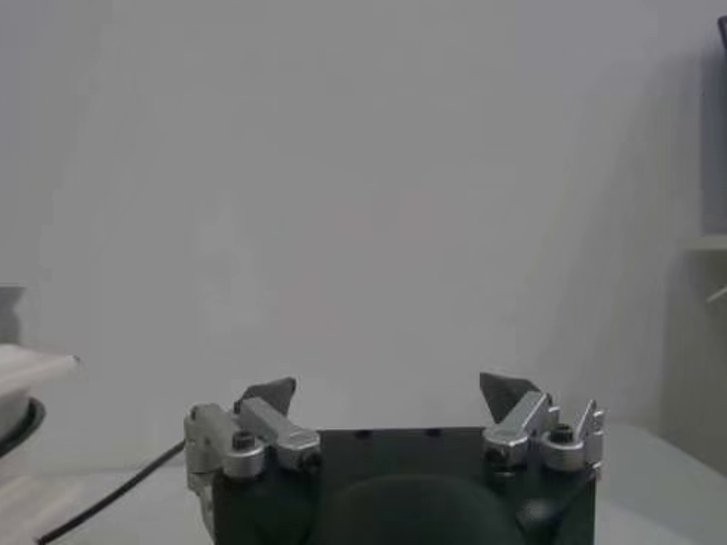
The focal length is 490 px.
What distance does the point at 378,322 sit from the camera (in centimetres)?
56.3

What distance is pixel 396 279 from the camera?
0.56 m

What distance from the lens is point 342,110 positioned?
545 millimetres

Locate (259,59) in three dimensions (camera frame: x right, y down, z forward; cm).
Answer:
(-11.1, -22.8, 53.1)

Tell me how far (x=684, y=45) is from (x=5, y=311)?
721 millimetres

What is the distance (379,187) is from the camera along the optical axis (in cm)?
55.4

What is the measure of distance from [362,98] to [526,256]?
10.35 inches

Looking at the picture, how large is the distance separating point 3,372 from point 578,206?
0.56 m

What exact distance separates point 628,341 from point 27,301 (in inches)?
27.05

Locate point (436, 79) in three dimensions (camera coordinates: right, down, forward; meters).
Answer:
(0.082, -0.218, 0.554)

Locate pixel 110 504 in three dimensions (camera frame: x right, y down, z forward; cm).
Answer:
(-21.8, 20.0, 42.5)

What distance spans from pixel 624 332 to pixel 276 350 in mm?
421

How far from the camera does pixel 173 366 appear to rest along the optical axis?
1.785 feet

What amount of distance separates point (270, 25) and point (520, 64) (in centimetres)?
28.4

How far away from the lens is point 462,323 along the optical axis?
1.878 feet

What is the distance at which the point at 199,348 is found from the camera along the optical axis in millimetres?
545

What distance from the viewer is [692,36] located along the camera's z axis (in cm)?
58.2

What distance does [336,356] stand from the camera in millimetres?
560
